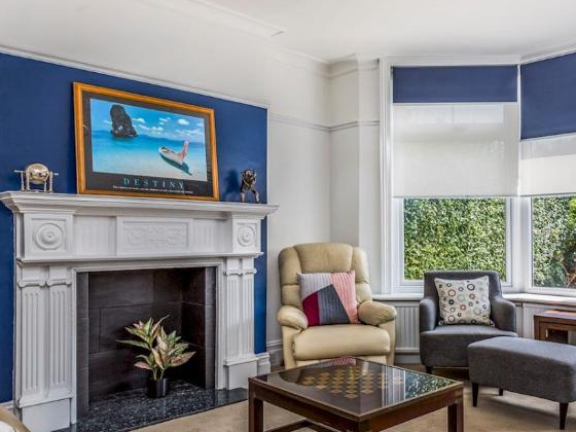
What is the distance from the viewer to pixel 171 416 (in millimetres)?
3726

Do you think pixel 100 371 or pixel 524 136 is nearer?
pixel 100 371

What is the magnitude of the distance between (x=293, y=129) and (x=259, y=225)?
3.62 feet

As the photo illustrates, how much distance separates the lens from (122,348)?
423cm

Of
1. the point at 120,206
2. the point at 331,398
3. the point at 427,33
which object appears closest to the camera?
the point at 331,398

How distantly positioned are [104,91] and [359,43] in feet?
7.23

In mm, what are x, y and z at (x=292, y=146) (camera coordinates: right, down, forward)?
(58, -629, 5204)

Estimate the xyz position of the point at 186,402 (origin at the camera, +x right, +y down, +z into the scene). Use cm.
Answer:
(-68, 128, 399)

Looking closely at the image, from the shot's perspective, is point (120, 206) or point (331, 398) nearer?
point (331, 398)

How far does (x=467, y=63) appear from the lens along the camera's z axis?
501 centimetres

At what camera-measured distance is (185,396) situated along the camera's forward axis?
414cm

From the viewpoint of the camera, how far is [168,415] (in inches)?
147

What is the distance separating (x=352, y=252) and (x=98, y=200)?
218cm

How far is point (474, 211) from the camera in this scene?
16.8 ft

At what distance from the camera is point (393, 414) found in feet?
7.74

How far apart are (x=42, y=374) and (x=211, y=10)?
274 cm

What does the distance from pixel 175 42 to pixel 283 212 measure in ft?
5.45

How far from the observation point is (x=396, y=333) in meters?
4.94

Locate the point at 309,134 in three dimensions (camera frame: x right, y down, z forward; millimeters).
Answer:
(213, -763, 5339)

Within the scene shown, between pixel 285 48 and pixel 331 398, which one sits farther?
pixel 285 48

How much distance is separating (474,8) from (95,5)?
261 cm

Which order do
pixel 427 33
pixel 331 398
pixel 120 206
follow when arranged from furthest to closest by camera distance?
pixel 427 33 → pixel 120 206 → pixel 331 398

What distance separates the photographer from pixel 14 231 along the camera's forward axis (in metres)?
3.50
